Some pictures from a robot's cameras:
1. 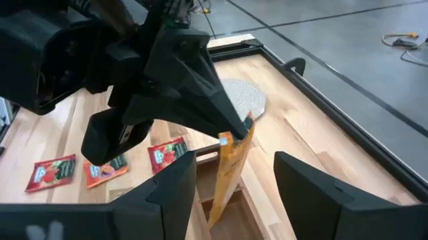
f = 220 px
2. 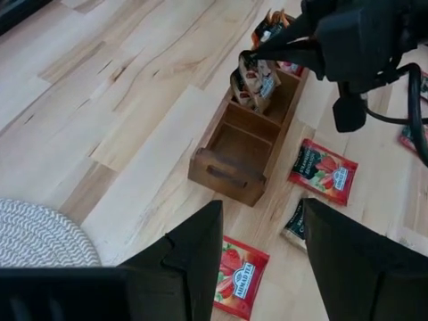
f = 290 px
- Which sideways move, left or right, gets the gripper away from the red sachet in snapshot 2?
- left
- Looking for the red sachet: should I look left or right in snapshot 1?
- left
